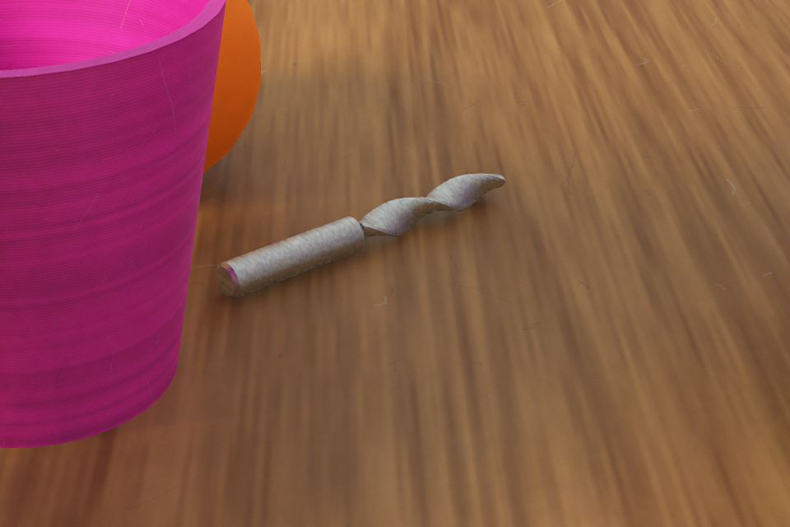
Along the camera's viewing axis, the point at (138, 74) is 24.1 cm out.
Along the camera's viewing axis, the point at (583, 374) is 30.5 cm out.
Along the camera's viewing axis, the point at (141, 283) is 26.8 cm out.
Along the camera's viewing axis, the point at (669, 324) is 32.3 cm out.
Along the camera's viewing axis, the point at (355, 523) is 26.1 cm out.
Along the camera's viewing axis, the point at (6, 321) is 25.8 cm out.
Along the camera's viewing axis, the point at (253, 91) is 35.9 cm out.
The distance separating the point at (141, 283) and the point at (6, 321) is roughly 2.5 cm.
